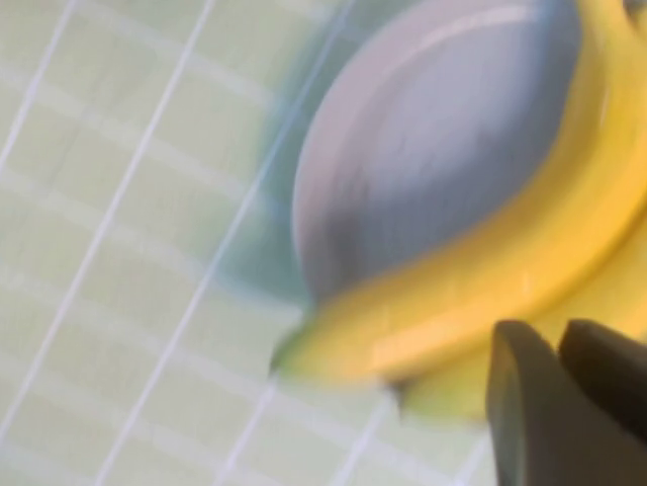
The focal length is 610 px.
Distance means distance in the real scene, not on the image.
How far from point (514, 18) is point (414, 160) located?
0.225ft

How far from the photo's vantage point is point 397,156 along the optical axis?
264 mm

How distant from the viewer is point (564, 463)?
7.0 cm

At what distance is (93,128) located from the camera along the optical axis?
0.26m

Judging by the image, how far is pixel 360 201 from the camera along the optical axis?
0.27 meters

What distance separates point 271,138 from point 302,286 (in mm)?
66

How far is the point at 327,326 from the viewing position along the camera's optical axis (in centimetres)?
23.1

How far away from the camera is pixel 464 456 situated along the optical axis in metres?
0.29

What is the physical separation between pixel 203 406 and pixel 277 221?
92mm

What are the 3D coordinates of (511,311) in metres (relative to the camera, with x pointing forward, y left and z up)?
(0.229, -0.070, -0.021)

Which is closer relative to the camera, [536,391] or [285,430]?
[536,391]

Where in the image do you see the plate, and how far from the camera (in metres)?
(435, 152), 0.264 metres

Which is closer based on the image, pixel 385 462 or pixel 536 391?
pixel 536 391

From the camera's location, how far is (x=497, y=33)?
0.831ft

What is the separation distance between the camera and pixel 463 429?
0.29 metres

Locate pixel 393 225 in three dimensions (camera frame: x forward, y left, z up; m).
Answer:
(0.268, -0.032, 0.014)

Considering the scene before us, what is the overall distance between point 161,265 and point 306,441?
10.5 centimetres

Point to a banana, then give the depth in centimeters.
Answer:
[484,293], 22.6 centimeters

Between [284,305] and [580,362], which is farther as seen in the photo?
[284,305]
